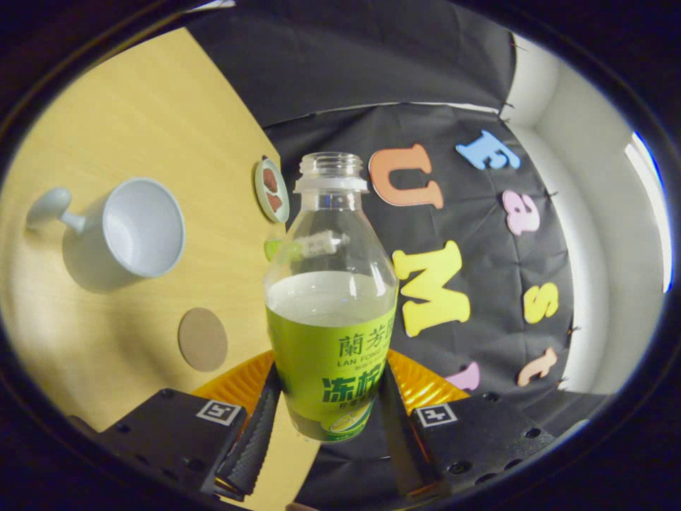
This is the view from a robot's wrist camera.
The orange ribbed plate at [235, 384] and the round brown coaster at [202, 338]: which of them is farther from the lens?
the round brown coaster
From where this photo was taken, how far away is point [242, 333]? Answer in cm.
roughly 39.8 cm
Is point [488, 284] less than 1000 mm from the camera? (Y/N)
Y
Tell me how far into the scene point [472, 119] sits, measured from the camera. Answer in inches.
roughly 34.5 in
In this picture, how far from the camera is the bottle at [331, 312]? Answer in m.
roughly 0.085 m
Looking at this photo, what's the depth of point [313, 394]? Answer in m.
roughly 0.094 m
